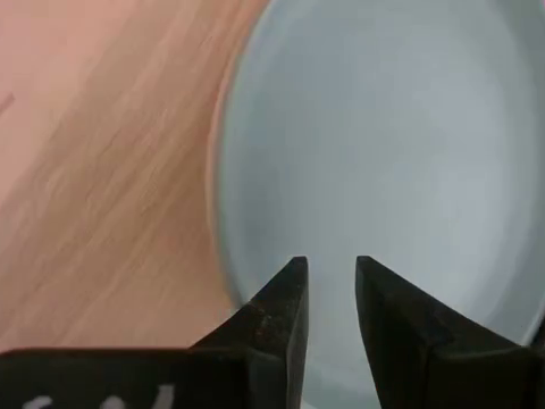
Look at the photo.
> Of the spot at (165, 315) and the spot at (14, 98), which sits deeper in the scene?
the spot at (165, 315)
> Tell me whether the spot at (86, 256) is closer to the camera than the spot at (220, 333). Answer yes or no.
no
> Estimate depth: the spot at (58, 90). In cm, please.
13.4 centimetres
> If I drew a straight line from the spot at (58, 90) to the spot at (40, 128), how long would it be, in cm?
1.5 centimetres
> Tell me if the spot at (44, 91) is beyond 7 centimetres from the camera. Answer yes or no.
yes
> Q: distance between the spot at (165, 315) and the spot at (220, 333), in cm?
10.6 centimetres
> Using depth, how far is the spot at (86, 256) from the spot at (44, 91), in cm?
6.1 centimetres
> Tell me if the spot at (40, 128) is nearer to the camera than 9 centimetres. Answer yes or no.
no
